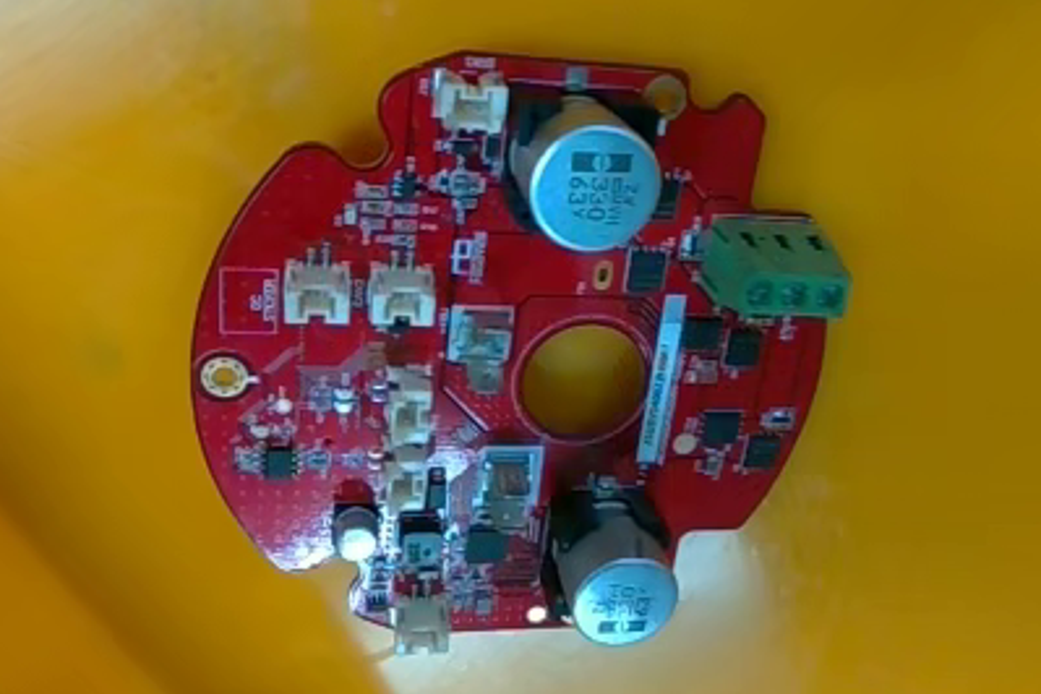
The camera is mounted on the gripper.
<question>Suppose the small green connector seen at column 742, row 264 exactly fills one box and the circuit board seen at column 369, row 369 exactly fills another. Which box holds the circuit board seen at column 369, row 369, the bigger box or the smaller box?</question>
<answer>The bigger box</answer>
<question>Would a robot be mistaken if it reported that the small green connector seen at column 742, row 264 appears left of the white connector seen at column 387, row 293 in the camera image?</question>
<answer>Yes</answer>
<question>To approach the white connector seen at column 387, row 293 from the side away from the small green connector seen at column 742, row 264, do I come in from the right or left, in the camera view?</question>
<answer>Left</answer>
